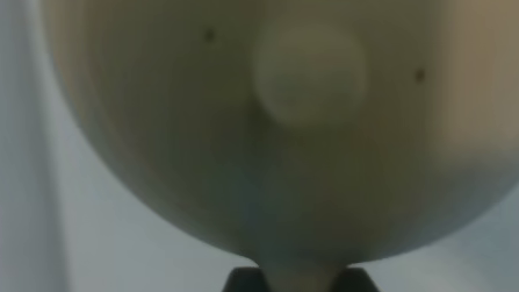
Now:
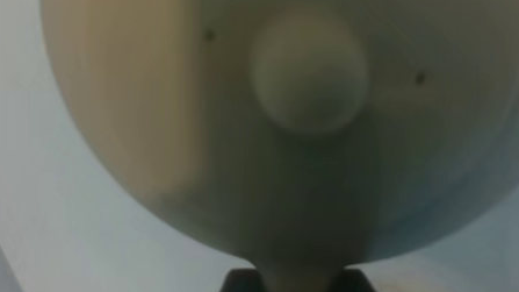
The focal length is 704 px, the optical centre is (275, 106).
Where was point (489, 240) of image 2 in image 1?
out of view
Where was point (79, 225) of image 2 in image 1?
[119, 195]
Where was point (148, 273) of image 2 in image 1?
[175, 253]
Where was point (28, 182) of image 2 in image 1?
[79, 145]
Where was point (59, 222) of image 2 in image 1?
[97, 188]
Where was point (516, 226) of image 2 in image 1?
out of view
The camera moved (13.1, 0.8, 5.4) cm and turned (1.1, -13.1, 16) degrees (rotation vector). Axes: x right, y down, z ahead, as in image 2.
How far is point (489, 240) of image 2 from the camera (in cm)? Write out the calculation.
Match in image 1: out of view, so can't triangulate
Depth ≈ 23.4 cm
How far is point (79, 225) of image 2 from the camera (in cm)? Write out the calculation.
Match in image 1: (119, 195)
Lens distortion: small
With the camera's turn undone = (119, 195) rotated by (-1.1, 13.1, -16) degrees = (312, 224)
Disparity in x = 312 - 79 = 233 px
Pixels from centre = 312 - 275 = 37 px
Depth = (focal length · move right - pixels from centre · move ahead) / disparity = (704 · 13.1 - 37 · 5.4) / 233 = (9222.4 - 199.8) / 233 = 9022.6 / 233 = 38.7 cm
